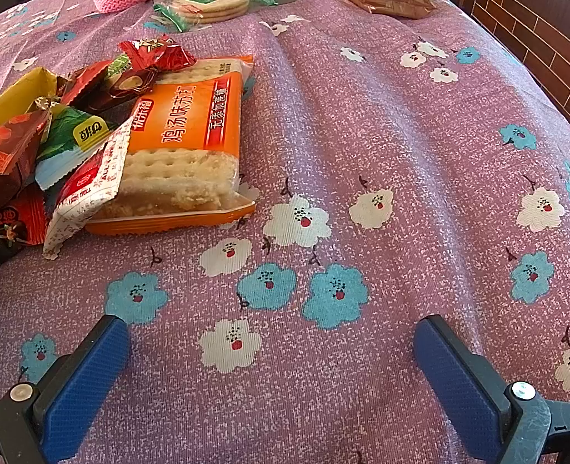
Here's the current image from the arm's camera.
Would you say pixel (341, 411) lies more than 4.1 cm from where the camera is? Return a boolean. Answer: True
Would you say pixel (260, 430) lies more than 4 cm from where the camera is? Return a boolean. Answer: True
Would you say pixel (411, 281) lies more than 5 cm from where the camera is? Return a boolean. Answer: True
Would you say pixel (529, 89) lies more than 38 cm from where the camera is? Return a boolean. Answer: False
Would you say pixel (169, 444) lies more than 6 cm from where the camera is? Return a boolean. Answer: True
